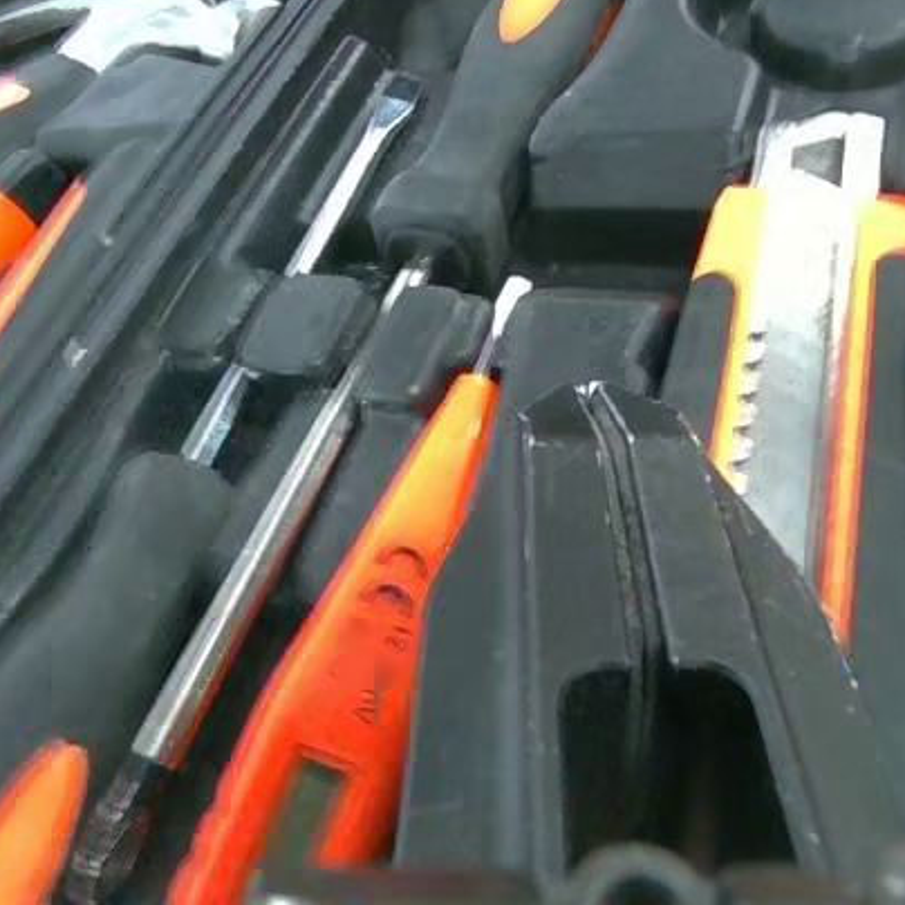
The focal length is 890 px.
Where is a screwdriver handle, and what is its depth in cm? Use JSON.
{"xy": [325, 735], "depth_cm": 9.7}
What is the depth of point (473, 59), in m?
0.164
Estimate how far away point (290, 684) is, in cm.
10.1
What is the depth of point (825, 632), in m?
0.066
